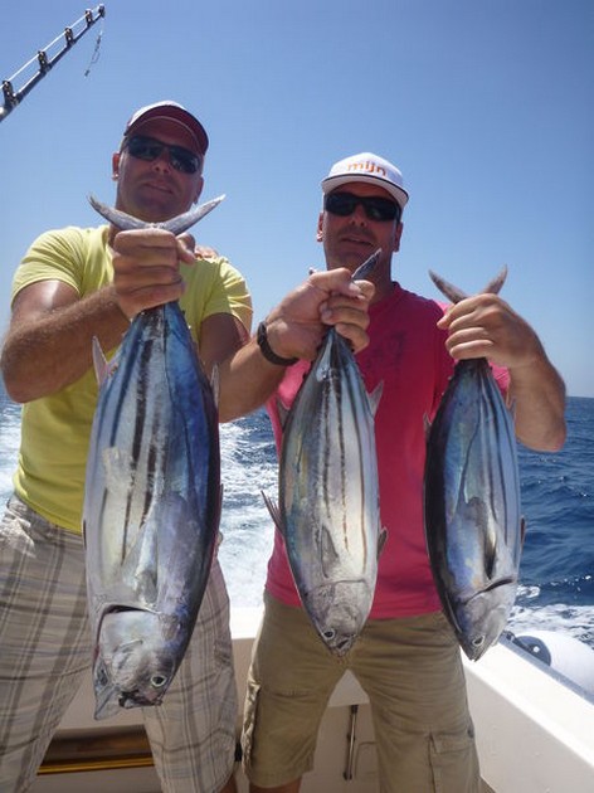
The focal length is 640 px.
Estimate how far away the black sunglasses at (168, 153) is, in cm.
123.4
